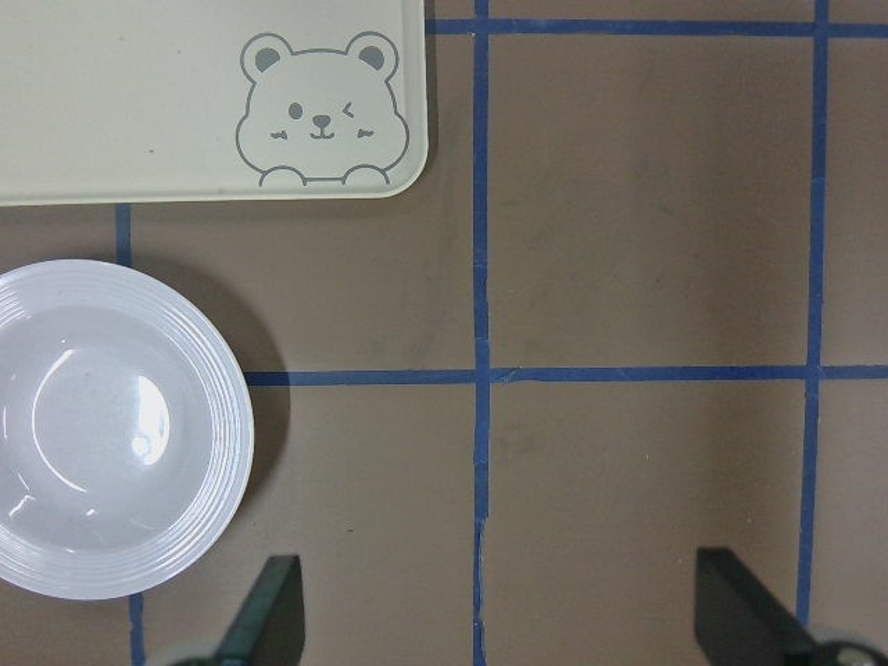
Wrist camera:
The gripper should line up with the cream tray at pixel x=139, y=99. Does that mean moving down or up in the image?
Answer:
Up.
Determine whether a 20 cm forward translation of the gripper moves the fingertips beyond the point level with the round white plate at pixel x=111, y=429. True or false?
Answer:
False.
Relative to the gripper, is the round white plate at pixel x=111, y=429 on the left side? True or false?
Answer:
True.
Answer right or left: which side of the gripper is the cream tray at pixel x=139, y=99 on in the image?
Answer:
Left.
Answer down or up: on screen, which way is the round white plate at pixel x=111, y=429 from the cream tray at pixel x=139, y=99?
Answer:
Down.
